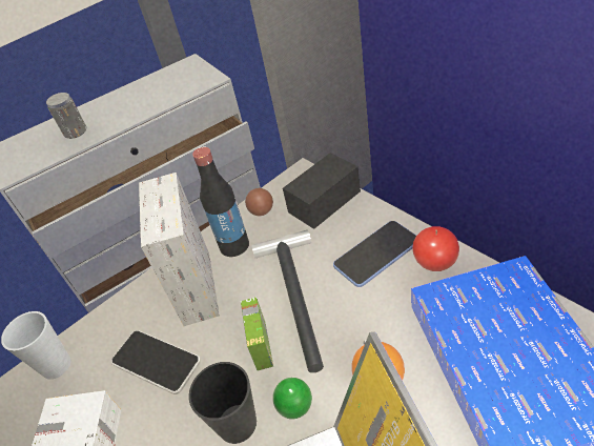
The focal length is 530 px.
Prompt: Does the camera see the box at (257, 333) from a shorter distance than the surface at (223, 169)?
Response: yes

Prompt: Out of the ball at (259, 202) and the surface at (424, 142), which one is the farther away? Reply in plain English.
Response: The surface at (424, 142) is deeper.

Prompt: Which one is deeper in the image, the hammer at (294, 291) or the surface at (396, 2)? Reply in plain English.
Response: The surface at (396, 2), by depth.

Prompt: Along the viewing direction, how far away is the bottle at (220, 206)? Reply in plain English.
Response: I'd say 929 millimetres.

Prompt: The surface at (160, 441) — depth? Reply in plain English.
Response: 785 millimetres or so.

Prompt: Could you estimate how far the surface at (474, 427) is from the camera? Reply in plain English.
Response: I'd estimate 704 millimetres.

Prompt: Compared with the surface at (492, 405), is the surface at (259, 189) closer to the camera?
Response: no

